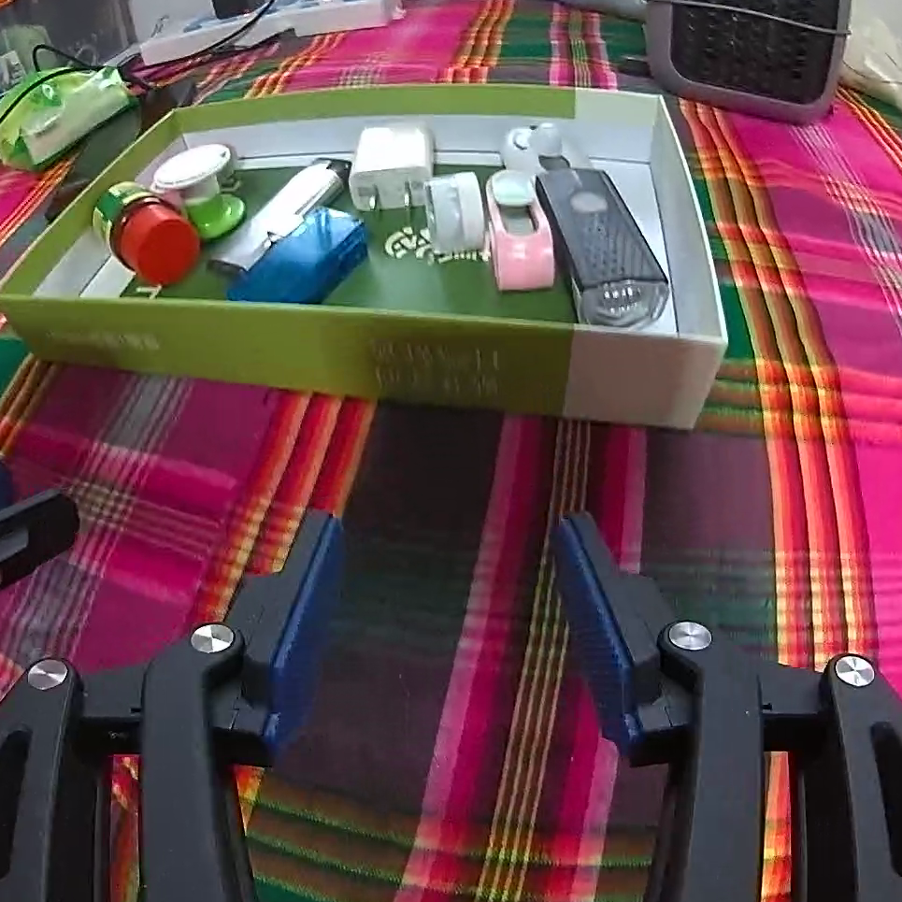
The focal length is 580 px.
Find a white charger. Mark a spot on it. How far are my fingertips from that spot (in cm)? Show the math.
Where the fingertips would meet: at (449, 540), depth ≈ 12.9 cm
White charger: at (393, 158), depth ≈ 21.2 cm
Forward = object depth - fingertip depth = 21.2 - 12.9 = 8.3 cm
Right of the fingertips ≈ -2.1 cm
Down from the fingertips ≈ -12.4 cm
Total distance = √(forward² + right² + down²) = √(8.3² + (-2.1)² + (-12.4)²) = 15.1 cm
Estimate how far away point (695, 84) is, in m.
0.27
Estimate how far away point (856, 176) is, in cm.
23.3
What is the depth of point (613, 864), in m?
0.08
